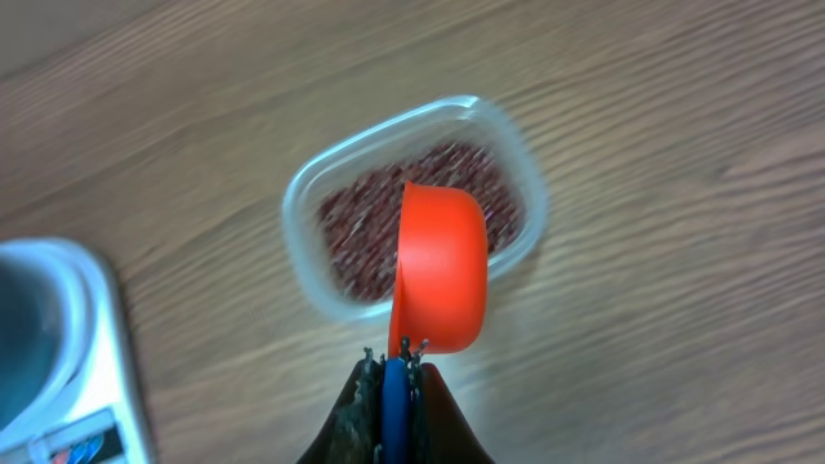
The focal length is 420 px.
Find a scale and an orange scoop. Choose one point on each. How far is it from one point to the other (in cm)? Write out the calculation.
Scale: at (75, 420), depth ≈ 31.8 cm
Orange scoop: at (440, 300), depth ≈ 11.0 cm
Offset in the image plane ≈ 29.3 cm
Depth offset = 31.8 - 11.0 = 20.8 cm
Straight-line distance = √(offset in the image plane² + depth offset²) = √(29.3² + 20.8²) = 35.9 cm
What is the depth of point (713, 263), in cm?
29.0
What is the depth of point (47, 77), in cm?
43.6
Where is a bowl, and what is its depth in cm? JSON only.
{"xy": [462, 117], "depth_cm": 27.9}
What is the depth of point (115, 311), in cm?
34.3
